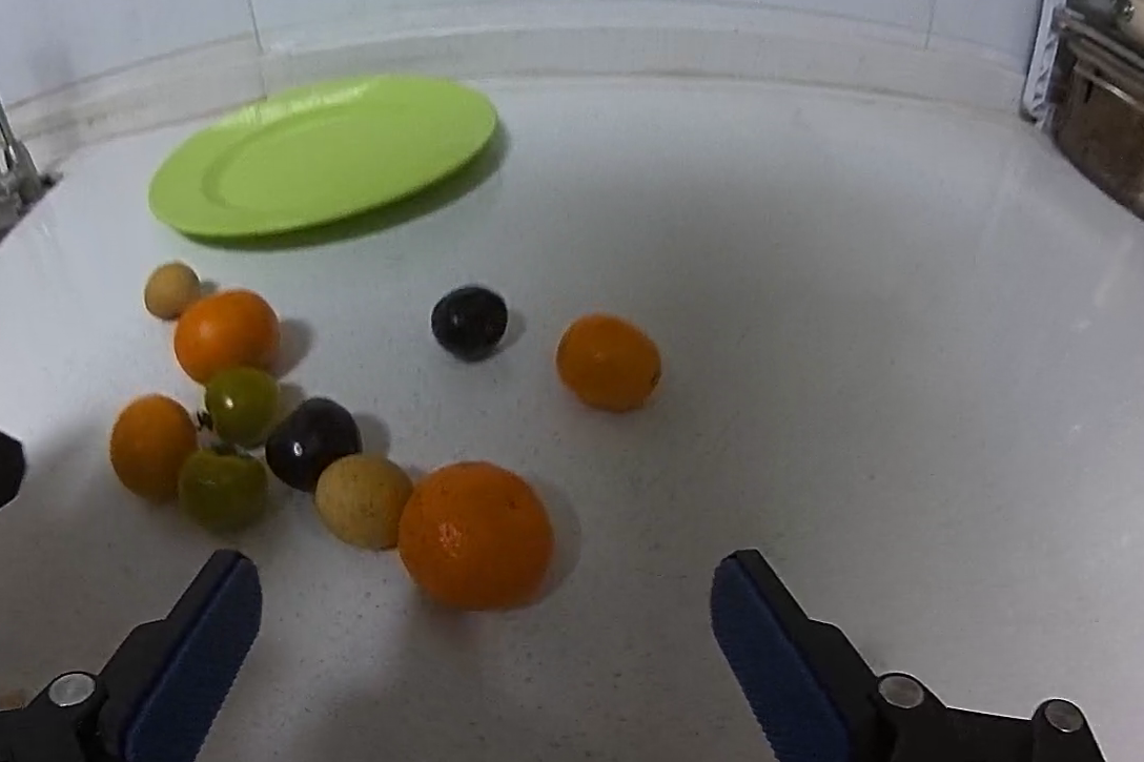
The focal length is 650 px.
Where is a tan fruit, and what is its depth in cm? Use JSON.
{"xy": [364, 499], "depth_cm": 17.5}
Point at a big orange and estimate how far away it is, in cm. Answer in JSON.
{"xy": [474, 536], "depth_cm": 15.4}
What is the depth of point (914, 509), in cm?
17.7
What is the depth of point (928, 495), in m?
0.181
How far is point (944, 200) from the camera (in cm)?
31.9
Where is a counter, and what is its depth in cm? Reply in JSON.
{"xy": [845, 303], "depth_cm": 25.5}
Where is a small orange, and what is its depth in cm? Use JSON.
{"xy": [609, 363], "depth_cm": 20.6}
